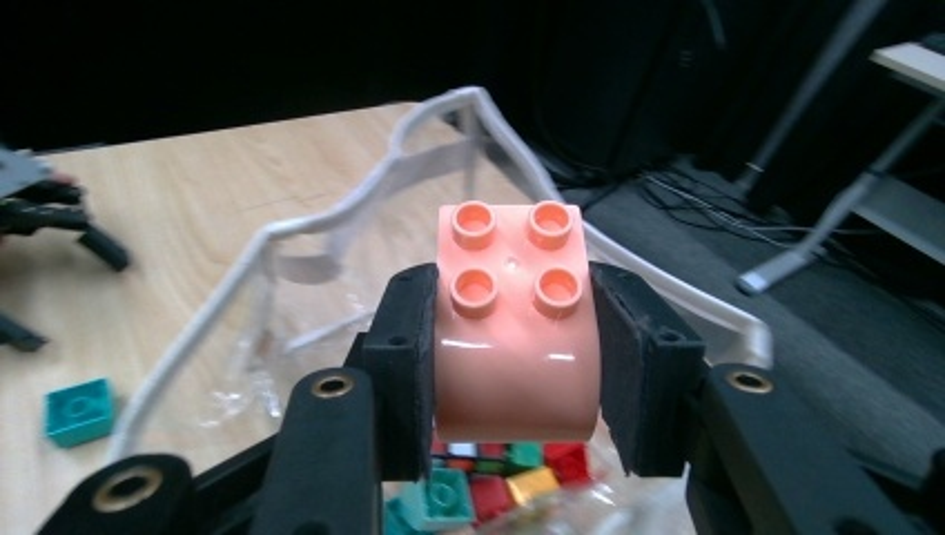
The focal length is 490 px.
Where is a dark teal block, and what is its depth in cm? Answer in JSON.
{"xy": [81, 406], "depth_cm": 31.1}
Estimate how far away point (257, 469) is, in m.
0.07
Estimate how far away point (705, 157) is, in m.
2.06
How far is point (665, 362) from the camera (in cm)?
7.2
